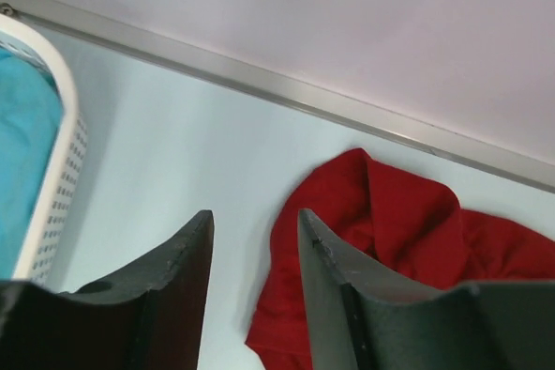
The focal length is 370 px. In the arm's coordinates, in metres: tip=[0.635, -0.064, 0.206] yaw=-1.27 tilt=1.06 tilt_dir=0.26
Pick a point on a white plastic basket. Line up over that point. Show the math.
White plastic basket: pixel (7, 32)
Where the gripper would land: (242, 232)
Offset right in the image ≈ -0.167 m
Offset up in the image ≈ 0.136 m
Image right, in the arm's axes = (cos(yaw), sin(yaw)) = (cos(-1.27), sin(-1.27)) = (0.296, -0.955)
Image up, in the arm's axes = (-sin(yaw), cos(yaw)) = (0.955, 0.296)
Move = offset right × image right + offset up × image up = -0.167 × (0.296, -0.955) + 0.136 × (0.955, 0.296) = (0.080, 0.200) m
Target = tip + move = (0.635, -0.064) + (0.080, 0.200) = (0.715, 0.136) m
Distance to move = √(0.080² + 0.200²) = 0.215 m
Lined up before the move (within 0.02 m)? 0.215 ≥ 0.02, so no
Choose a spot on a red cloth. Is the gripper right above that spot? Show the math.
Red cloth: pixel (401, 217)
Where the gripper would land: (242, 232)
Offset right in the image ≈ 0.142 m
Offset up in the image ≈ 0.012 m
Image right, in the arm's axes = (cos(yaw), sin(yaw)) = (cos(-1.27), sin(-1.27)) = (0.296, -0.955)
Image up, in the arm's axes = (-sin(yaw), cos(yaw)) = (0.955, 0.296)
Move = offset right × image right + offset up × image up = 0.142 × (0.296, -0.955) + 0.012 × (0.955, 0.296) = (0.053, -0.132) m
Target = tip + move = (0.635, -0.064) + (0.053, -0.132) = (0.688, -0.196) m
Distance to move = √(0.053² + (-0.132)²) = 0.142 m
Lined up (within 0.02 m)? 0.142 ≥ 0.02, so no
